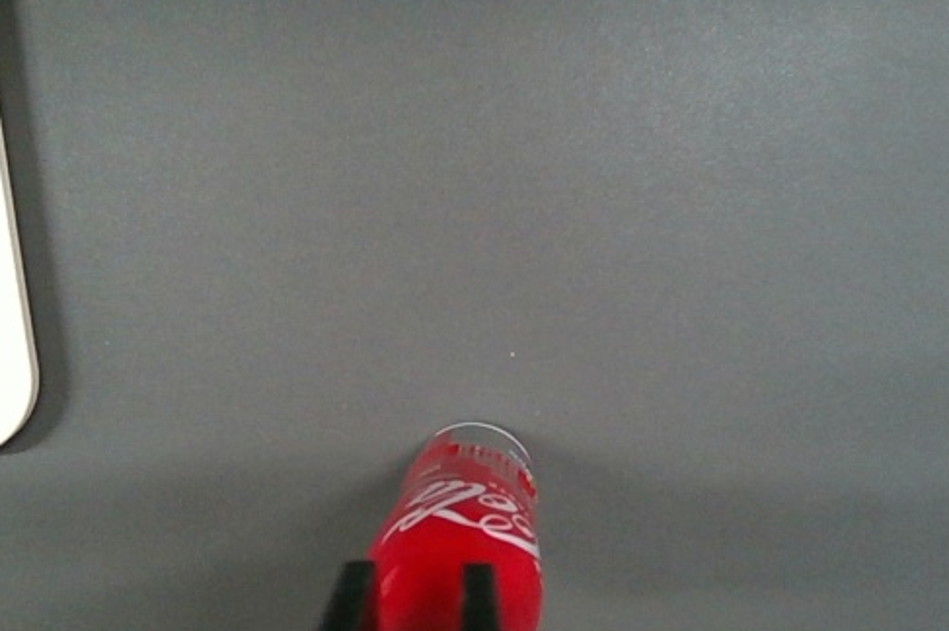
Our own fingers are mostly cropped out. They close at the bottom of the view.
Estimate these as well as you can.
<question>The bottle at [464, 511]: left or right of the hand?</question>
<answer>Right.</answer>
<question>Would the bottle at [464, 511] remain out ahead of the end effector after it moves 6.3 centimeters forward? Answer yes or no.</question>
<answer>No.</answer>
